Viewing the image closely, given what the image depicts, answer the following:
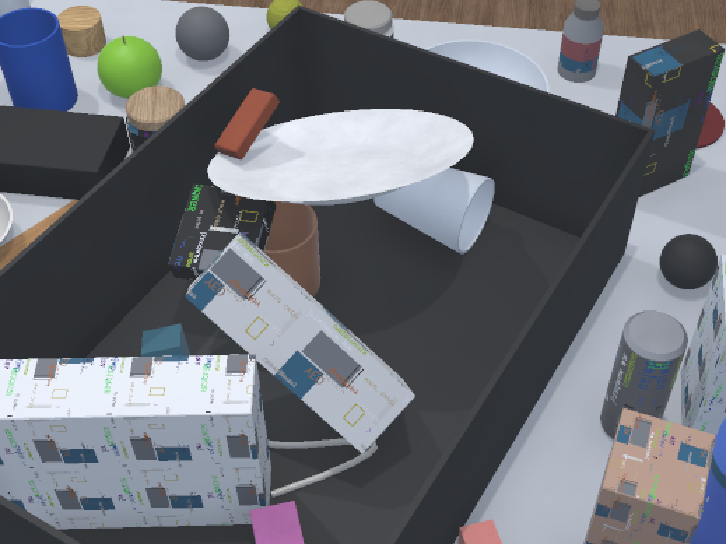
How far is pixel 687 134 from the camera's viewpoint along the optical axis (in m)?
1.14

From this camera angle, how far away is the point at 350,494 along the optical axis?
92.3 cm

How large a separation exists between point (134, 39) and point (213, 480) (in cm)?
62.1

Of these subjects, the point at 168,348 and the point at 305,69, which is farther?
the point at 305,69

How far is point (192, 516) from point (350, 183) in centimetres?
32.7

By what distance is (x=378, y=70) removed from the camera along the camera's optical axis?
1122mm

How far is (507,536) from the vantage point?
35.38 inches

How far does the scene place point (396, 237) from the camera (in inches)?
44.46

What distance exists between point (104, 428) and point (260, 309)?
0.16m

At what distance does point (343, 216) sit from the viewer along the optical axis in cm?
115.1

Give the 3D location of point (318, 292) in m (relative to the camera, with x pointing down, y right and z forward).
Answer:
(0.021, -0.045, 1.078)

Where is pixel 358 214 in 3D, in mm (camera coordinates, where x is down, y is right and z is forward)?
(-62, -5, 1153)

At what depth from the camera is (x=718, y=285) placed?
0.89 meters

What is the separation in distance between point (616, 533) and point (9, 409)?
446 millimetres

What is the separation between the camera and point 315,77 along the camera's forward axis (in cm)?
118.1
